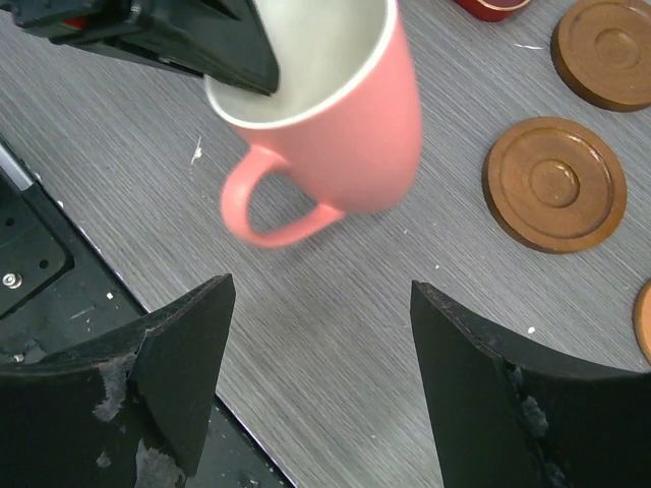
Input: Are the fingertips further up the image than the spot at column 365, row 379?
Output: Yes.
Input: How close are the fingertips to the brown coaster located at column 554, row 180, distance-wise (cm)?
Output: Around 24.6 centimetres to the brown coaster located at column 554, row 180.
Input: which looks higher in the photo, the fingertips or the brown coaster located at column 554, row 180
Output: The brown coaster located at column 554, row 180 is higher in the photo.
